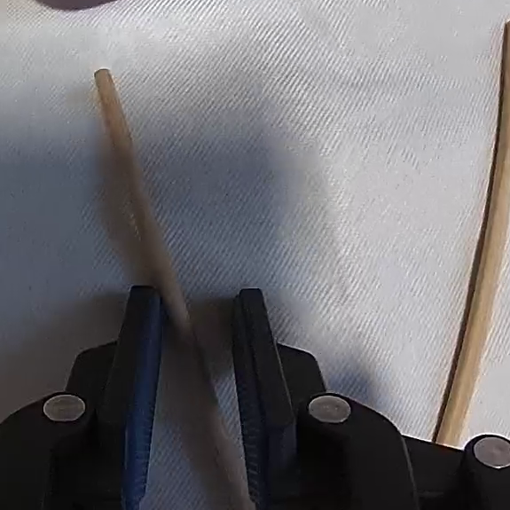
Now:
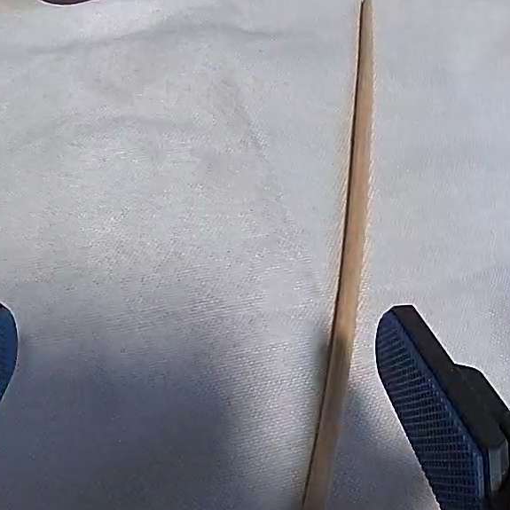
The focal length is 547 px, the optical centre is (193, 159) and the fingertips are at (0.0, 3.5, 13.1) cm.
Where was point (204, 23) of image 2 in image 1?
[280, 58]
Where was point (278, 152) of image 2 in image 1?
[372, 293]
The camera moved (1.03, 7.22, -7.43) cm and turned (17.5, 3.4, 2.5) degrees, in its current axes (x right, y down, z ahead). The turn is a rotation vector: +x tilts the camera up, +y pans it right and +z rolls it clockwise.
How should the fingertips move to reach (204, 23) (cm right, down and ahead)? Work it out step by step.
Same point in image 1: (280, 58)
Lens distortion: small
Without the rotation = (280, 58) rotated by (-17.5, -3.4, -2.5) degrees = (245, 224)
Disparity in y = 224 - 23 = 201 px
Pixels from centre = 224 - 159 = 65 px
Depth = (focal length * move down - pixels from centre * move ahead) / disparity = (547 * 7.22 - 65 * (-7.43)) / 201 = (3949.34 - (-482.95)) / 201 = 4432.29 / 201 = 22.1 cm
Right of the camera = (x - centre x) * depth / focal length = (204 - 193) * 22.1 / 547 = 0.4 cm
Down from the camera = (y - centre y) * depth / focal length = (23 - 159) * 22.1 / 547 = -5.5 cm
From the fingertips = (right, down, depth) - fingertips = (0.4, -5.5, 22.1) - (0.0, 3.5, 13.1) = (0.4, -9.0, 9.0) cm
Between the fingers? no
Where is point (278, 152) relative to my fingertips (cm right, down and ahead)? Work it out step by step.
Same point in image 1: (372, 293)
Lens distortion: significant, but it mostly cancels in the depth
Without the rotation = (372, 293) rotated by (-17.5, -3.4, -2.5) degrees = (368, 477)
Disparity in y = 477 - 152 = 325 px
Pixels from centre = 477 - 159 = 318 px
Depth = (focal length * move down - pixels from centre * move ahead) / disparity = (547 * 7.22 - 318 * (-7.43)) / 325 = (3949.34 - (-2362.74)) / 325 = 6312.08 / 325 = 19.4 cm
Right of the camera = (x - centre x) * depth / focal length = (278 - 193) * 19.4 / 547 = 3.0 cm
Down from the camera = (y - centre y) * depth / focal length = (152 - 159) * 19.4 / 547 = -0.2 cm
From the fingertips = (right, down, depth) - fingertips = (3.0, -0.2, 19.4) - (0.0, 3.5, 13.1) = (3.0, -3.7, 6.3) cm
Between the fingers? no
